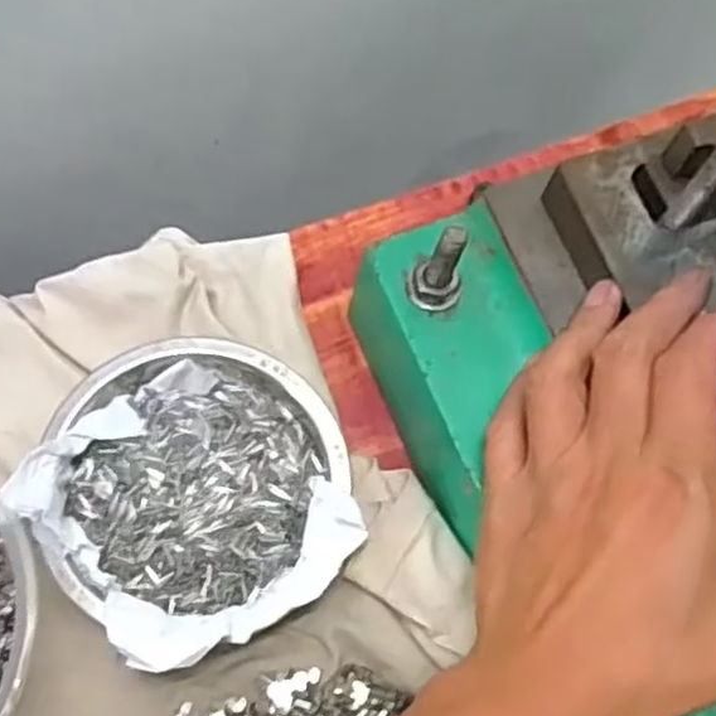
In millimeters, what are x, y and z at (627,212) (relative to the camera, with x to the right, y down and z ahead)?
(91, -45, 318)

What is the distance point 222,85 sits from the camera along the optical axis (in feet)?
1.493

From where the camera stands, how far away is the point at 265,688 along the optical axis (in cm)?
29.4

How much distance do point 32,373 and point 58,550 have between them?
9.3cm

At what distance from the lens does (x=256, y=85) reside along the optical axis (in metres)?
0.460

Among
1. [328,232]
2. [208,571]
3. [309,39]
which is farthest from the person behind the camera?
[309,39]

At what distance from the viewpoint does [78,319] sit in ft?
1.154

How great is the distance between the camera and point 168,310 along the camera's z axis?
0.351 metres

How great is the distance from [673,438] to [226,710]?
18.2 cm

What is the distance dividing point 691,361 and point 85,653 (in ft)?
0.774

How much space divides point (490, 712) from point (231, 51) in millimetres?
350

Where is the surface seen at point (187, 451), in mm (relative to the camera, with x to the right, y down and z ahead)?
(-73, 41, 333)

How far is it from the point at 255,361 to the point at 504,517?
0.118 meters

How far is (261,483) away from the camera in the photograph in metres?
0.330

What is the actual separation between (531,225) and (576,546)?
0.445 feet

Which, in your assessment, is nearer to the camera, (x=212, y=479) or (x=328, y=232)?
(x=212, y=479)

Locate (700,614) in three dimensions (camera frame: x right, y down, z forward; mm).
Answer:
(93, 73, 229)

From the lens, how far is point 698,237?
1.035ft

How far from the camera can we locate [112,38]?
1.395 ft

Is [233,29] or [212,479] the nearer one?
[212,479]

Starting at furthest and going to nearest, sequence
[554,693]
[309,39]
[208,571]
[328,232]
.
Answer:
[309,39]
[328,232]
[208,571]
[554,693]

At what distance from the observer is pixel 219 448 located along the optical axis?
33.5cm
